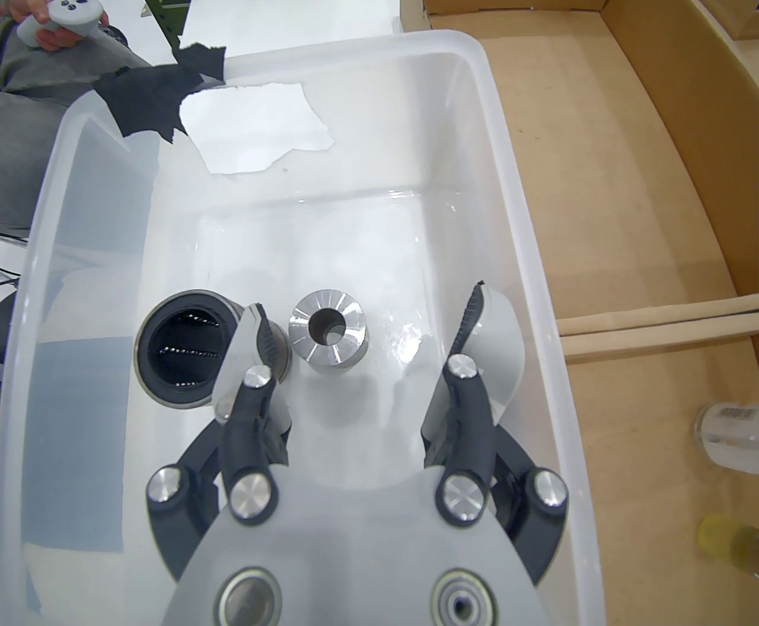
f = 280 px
How wide should I open the fingers to get around the bright steel bushing located at (328, 322) (millimeters)? Use a full sentence.
Side to side, the width of the bright steel bushing located at (328, 322) is about 38 millimeters.
What is the depth value of the bright steel bushing located at (328, 322) (millimeters)? Use a full sentence.
The distance from the camera to the bright steel bushing located at (328, 322) is 148 millimeters.
